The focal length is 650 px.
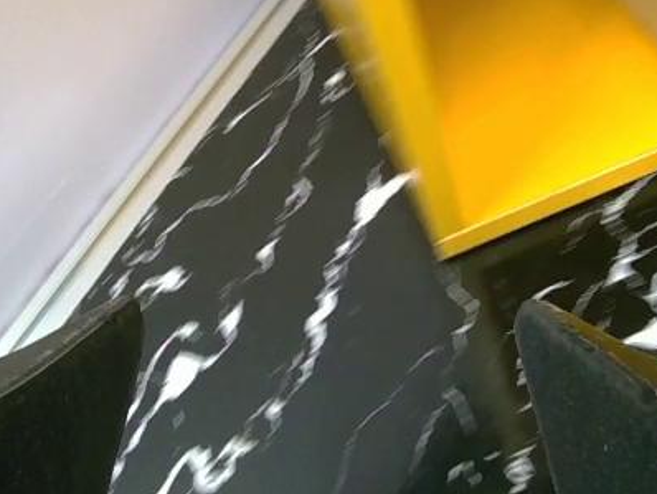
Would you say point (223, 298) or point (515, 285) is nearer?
point (515, 285)

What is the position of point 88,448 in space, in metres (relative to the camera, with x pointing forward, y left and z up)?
(0.118, 0.044, -0.037)

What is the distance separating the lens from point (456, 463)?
205mm

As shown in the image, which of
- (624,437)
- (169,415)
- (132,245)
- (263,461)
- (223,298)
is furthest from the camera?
(132,245)

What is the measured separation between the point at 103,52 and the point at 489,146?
22.6 cm

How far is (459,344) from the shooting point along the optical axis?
0.747 feet

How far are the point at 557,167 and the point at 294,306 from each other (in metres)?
0.115

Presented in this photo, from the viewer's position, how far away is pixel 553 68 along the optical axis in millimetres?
268

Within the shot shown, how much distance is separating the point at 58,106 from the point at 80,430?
27.4 cm

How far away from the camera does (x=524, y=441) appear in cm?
20.2

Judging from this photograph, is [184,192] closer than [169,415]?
No

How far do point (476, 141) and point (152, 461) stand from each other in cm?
17.6

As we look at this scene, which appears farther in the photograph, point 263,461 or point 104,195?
point 104,195

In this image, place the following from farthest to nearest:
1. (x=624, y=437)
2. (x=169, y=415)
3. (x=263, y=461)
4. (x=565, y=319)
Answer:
(x=169, y=415)
(x=263, y=461)
(x=565, y=319)
(x=624, y=437)

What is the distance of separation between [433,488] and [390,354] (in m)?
0.050

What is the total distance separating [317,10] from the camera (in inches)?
14.63

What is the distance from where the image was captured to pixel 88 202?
0.371 metres

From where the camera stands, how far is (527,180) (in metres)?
0.242

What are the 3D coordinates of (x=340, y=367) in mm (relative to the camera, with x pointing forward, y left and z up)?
(238, -5, -44)

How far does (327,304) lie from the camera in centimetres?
25.5

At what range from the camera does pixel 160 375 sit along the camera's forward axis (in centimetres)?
26.2

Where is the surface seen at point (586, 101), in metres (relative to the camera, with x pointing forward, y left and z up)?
(0.253, -0.103, 0.058)

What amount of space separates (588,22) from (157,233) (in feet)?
0.717
